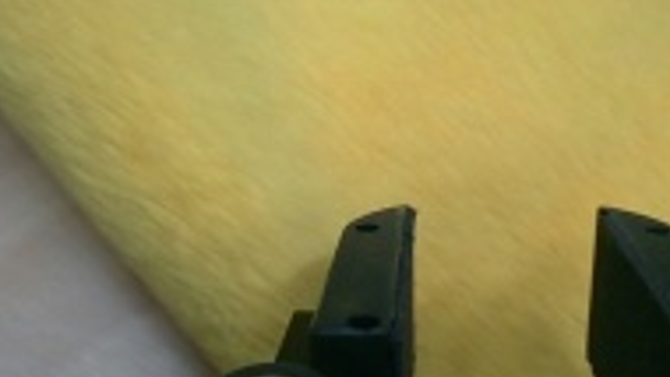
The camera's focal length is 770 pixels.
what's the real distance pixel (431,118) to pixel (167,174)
5 cm
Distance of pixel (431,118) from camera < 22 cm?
yep
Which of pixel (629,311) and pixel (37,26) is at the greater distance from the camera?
pixel (37,26)
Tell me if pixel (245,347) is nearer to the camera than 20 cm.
yep
